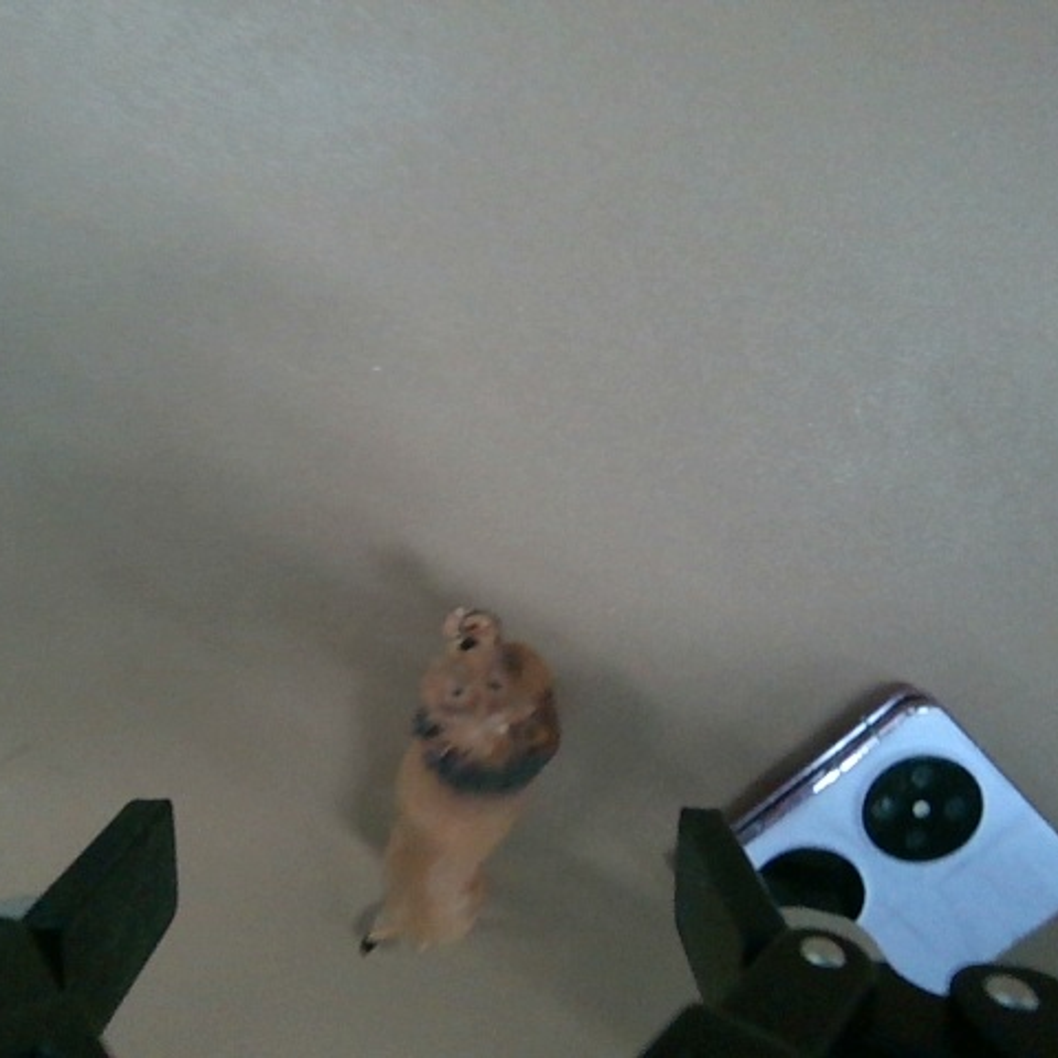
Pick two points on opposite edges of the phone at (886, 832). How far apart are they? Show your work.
Real span ≈ 8.0 cm
Endpoints: (809, 746), (998, 956)
Apparent span = √((998 − 809)² + (956 − 746)²) = 283 px
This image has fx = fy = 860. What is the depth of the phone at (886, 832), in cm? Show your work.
Distance = focal length × real span / apparent span = 860 × 8.0 / 283 = 24.3 cm
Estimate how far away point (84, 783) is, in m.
0.263
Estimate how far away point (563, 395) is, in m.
0.231
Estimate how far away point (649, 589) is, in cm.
23.9
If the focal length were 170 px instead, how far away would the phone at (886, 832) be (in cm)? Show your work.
Distance = focal length × real span / apparent span = 170 × 8.0 / 283 = 4.8 cm
